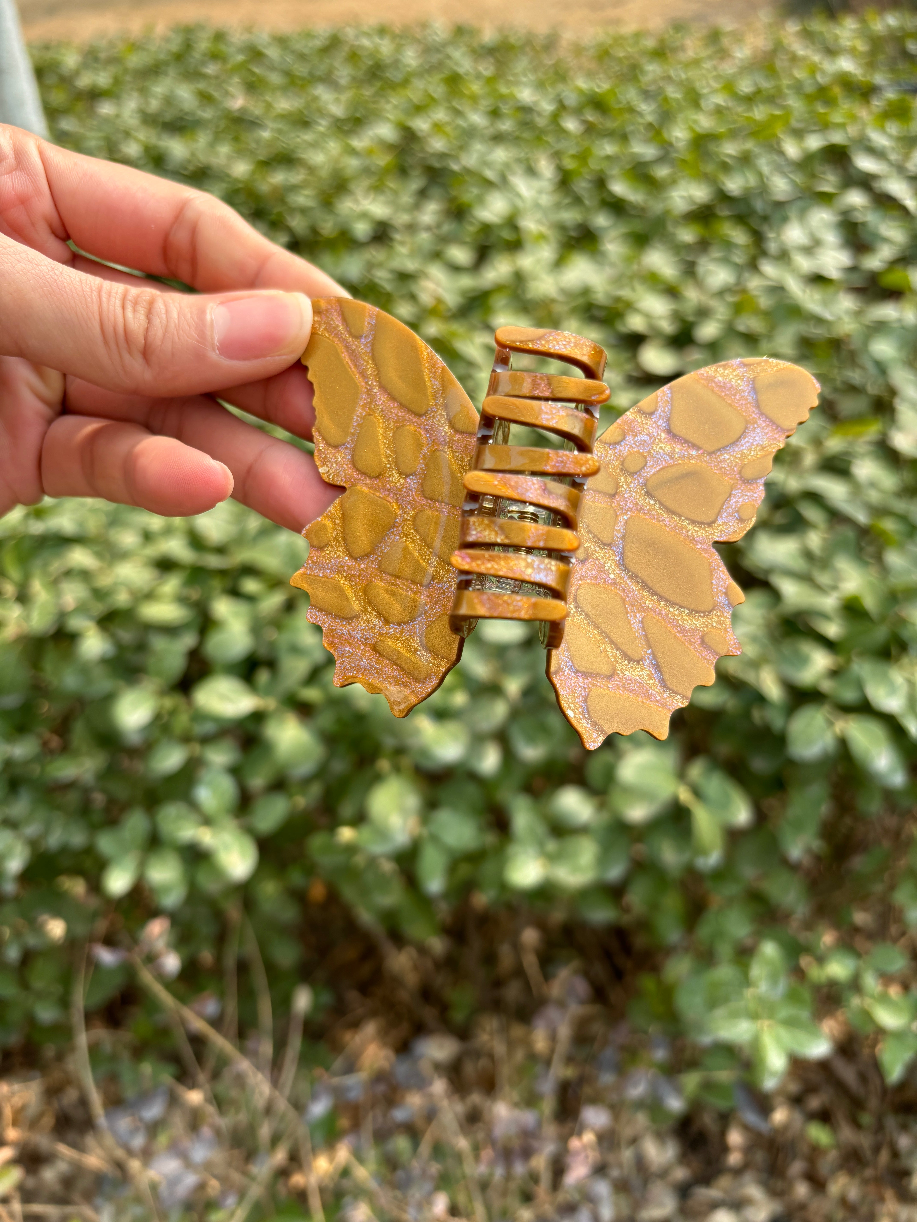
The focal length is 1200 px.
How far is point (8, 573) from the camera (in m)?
0.339
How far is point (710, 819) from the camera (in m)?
0.304
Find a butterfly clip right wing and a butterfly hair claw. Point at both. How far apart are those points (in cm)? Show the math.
Butterfly clip right wing: at (669, 542), depth ≈ 23.1 cm
Butterfly hair claw: at (533, 515), depth ≈ 23.0 cm
Difference in the image plane ≈ 2.7 cm
Depth difference = 23.1 - 23.0 = 0.1 cm
Straight-line distance = √(difference in the image plane² + depth difference²) = √(2.7² + 0.1²) = 2.7 cm
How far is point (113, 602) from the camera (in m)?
0.327
